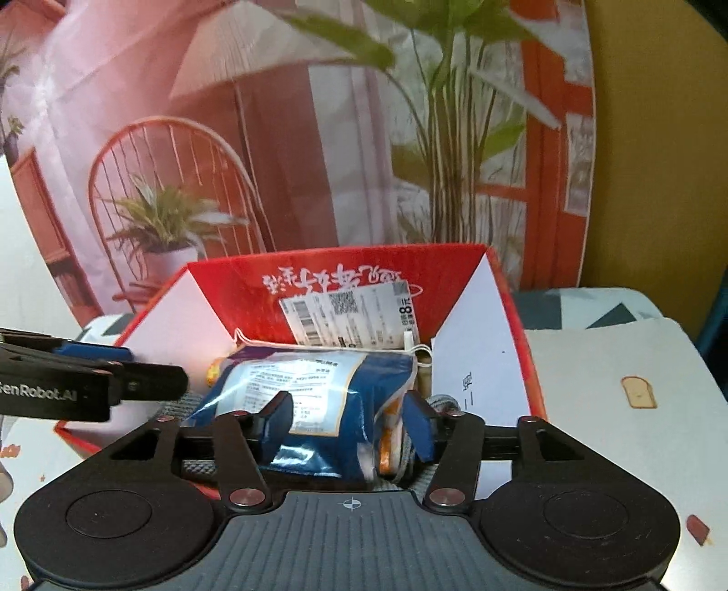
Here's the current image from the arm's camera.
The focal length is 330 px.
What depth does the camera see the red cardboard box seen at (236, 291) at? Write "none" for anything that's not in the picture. 33.0 cm
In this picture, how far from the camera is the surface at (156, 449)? 6.7 cm
